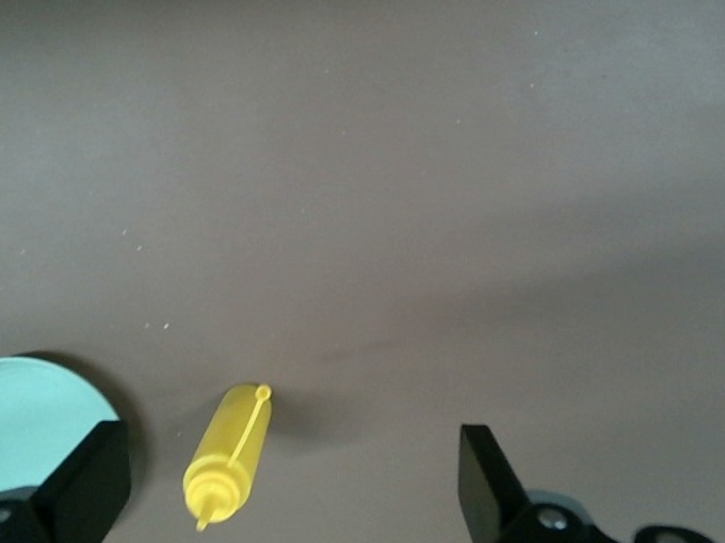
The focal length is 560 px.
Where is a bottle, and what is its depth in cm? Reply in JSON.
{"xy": [228, 455], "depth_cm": 40.1}
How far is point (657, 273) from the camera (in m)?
0.52
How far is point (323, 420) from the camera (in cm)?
53.6
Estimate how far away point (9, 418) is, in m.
0.53
